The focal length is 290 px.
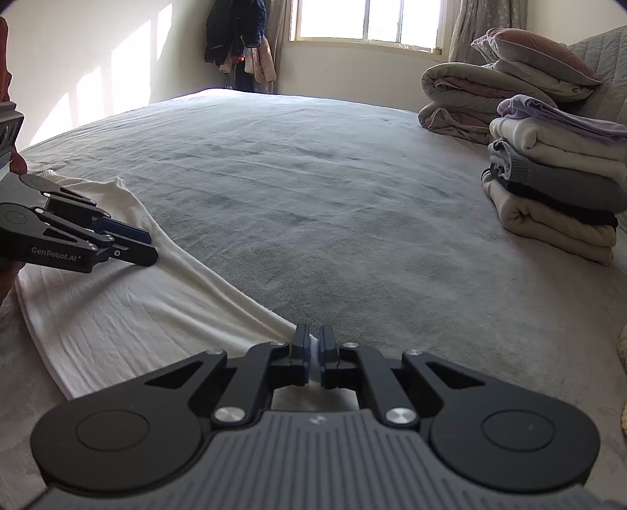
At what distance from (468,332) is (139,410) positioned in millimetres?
189

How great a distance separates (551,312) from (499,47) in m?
0.959

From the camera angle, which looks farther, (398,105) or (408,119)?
(398,105)

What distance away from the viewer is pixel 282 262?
0.225 metres

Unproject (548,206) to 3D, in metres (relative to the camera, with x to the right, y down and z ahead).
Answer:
(0.286, -0.067, 0.270)

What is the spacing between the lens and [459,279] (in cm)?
22.3

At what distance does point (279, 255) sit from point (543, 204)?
317 millimetres

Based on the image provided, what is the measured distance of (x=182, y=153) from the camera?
0.478m

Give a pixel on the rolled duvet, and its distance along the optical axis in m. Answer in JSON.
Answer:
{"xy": [458, 94], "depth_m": 0.760}

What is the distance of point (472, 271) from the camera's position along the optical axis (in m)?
0.232

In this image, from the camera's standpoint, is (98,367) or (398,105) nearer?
(98,367)

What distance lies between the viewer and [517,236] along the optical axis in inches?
11.85

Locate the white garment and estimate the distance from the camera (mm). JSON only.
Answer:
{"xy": [130, 309], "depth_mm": 167}

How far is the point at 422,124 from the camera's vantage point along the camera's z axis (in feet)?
2.987

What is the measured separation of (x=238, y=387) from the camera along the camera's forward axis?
6.8 centimetres

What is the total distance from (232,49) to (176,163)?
239.2cm

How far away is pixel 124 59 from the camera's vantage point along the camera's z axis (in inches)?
55.80

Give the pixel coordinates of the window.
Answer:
[367,19]

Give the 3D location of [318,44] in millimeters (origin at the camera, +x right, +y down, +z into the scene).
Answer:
(28, -1984, 2147)

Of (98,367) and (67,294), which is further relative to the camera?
(67,294)
